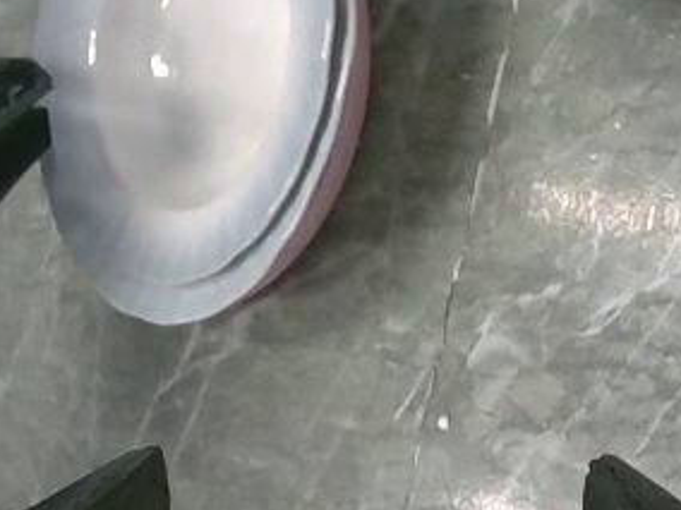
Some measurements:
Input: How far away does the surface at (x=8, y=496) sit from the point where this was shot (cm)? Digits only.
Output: 56.0
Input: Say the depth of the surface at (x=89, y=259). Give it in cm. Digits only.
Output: 41.9
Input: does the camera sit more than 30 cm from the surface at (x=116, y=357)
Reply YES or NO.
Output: YES.
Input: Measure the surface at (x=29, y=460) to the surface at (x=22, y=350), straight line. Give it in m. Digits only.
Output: 0.064
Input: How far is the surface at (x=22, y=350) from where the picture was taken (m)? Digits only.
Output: 0.559
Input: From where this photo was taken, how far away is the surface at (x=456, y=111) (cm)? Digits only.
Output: 35.2
